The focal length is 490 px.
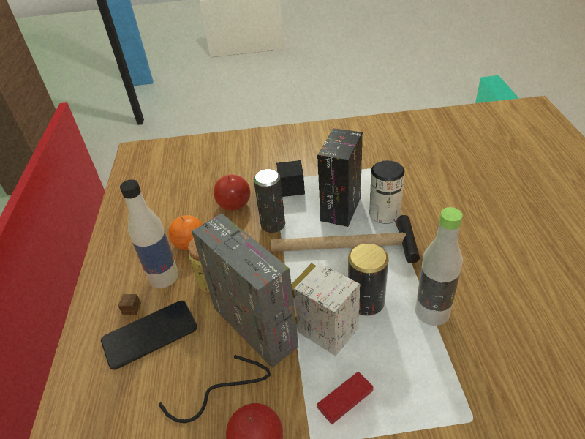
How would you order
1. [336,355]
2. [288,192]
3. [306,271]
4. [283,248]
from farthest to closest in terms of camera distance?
[288,192], [283,248], [306,271], [336,355]

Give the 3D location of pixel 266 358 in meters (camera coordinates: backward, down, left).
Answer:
(-0.804, 0.228, 0.042)

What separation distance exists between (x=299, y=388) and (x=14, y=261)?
59.7 cm

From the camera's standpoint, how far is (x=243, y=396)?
77.4 cm

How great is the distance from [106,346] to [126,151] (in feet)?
2.042

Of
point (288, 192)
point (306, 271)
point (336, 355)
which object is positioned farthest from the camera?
point (288, 192)

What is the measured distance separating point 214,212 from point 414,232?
43.8 centimetres

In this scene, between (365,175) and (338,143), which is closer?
(338,143)

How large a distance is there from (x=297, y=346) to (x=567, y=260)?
0.536 meters

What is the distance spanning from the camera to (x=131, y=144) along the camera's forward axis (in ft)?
4.389

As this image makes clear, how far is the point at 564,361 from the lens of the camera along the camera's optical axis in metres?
0.779

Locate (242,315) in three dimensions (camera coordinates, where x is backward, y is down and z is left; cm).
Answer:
(-78.7, 15.4, 8.0)

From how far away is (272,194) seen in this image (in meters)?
0.967

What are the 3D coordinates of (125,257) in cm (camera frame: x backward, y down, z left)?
(-101.9, 8.0, 34.7)

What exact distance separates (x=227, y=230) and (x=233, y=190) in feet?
0.989

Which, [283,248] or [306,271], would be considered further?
[283,248]

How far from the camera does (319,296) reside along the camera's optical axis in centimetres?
75.7

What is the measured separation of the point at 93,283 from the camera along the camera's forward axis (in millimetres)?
973

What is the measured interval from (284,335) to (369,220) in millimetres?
368

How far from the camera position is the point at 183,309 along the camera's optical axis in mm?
898

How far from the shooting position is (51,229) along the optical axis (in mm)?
1104

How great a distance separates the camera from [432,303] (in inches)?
31.75
